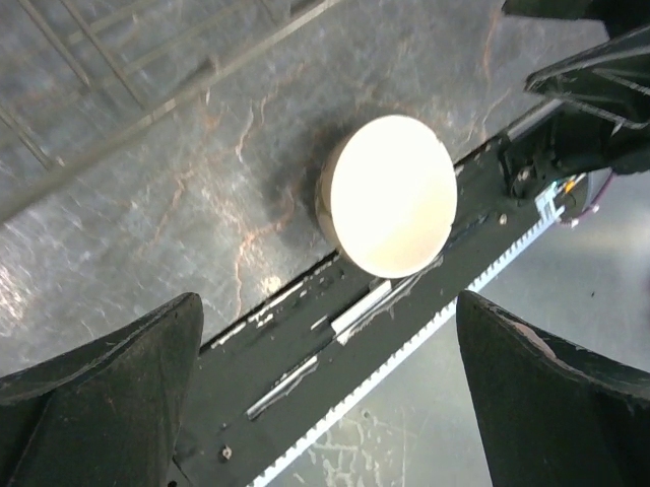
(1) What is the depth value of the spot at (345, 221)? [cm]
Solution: 32.0 centimeters.
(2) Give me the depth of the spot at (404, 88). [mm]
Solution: 394 millimeters.
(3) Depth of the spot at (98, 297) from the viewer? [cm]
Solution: 28.5 centimeters.
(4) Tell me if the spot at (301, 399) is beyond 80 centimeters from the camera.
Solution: No.
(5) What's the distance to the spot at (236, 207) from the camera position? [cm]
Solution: 32.6 centimeters.
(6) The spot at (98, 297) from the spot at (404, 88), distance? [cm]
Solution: 30.1 centimeters.
